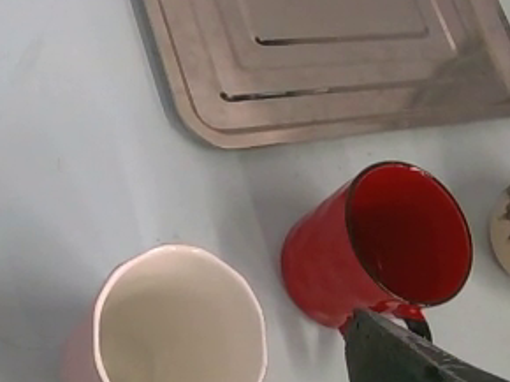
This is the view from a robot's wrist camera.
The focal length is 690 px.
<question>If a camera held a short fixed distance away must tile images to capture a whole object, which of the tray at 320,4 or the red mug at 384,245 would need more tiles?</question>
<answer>The tray</answer>
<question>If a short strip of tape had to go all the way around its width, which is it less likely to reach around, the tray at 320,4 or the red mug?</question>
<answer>The tray</answer>
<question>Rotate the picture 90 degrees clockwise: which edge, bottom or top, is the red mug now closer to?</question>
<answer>Bottom</answer>
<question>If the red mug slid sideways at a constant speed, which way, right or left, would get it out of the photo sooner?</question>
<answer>Right</answer>
